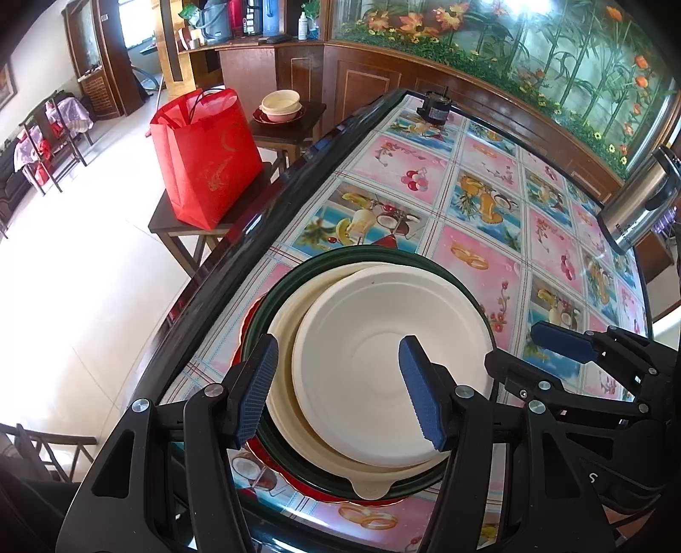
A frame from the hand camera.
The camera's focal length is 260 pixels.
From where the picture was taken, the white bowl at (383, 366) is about 0.173 metres away.
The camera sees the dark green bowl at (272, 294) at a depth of 0.166 metres.
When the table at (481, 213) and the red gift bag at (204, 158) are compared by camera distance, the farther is the red gift bag.
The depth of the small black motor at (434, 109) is 0.418 metres.
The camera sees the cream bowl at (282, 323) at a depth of 0.158 metres.
